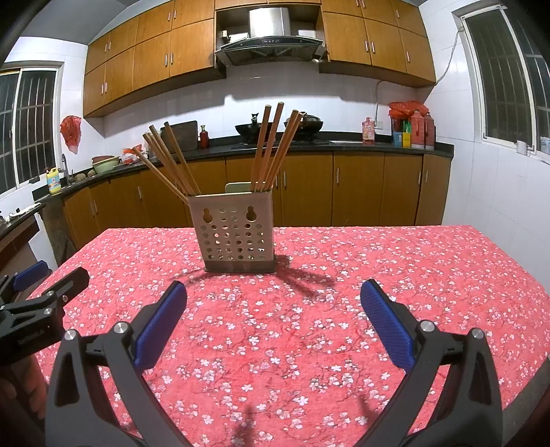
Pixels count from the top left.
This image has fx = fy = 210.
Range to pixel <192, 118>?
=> about 5.9 ft
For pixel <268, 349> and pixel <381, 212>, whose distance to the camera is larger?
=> pixel <381, 212>
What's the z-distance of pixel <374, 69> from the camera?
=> about 4.4 ft
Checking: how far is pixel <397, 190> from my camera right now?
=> about 4.8 ft
